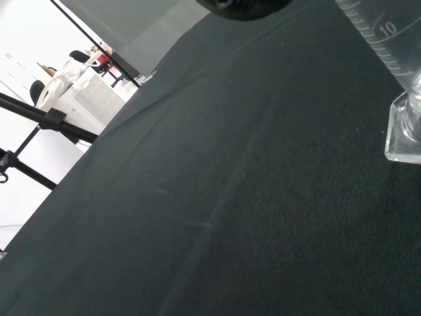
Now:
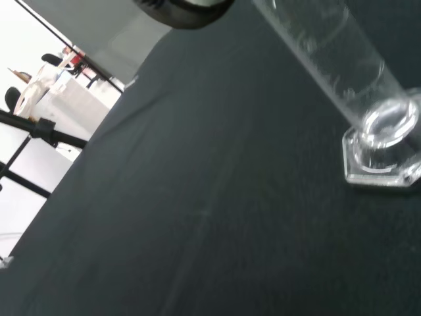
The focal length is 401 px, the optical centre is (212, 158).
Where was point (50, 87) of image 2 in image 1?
[74, 82]
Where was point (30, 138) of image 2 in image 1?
[39, 129]
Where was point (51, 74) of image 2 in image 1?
[75, 69]
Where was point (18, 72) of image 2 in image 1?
[46, 67]
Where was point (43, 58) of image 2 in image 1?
[71, 54]
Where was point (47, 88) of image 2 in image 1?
[71, 83]
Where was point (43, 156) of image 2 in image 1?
[58, 148]
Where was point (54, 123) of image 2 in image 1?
[64, 114]
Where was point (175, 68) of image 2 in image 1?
[195, 61]
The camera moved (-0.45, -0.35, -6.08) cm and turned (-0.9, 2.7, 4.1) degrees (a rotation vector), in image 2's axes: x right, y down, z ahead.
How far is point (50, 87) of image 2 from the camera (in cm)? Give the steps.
In image 1: (74, 82)
Lens distortion: small
With the camera's turn undone = (74, 82) rotated by (0.9, -2.7, -4.1) degrees = (47, 85)
Disparity in x = 47 - 50 = -3 px, too small to triangulate
Depth ≈ 280.9 cm
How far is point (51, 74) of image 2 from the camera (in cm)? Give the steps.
In image 1: (75, 69)
Lens distortion: small
With the camera's turn undone = (75, 69) rotated by (0.9, -2.7, -4.1) degrees = (47, 72)
Disparity in x = 47 - 51 = -4 px, too small to triangulate
Depth ≈ 291.3 cm
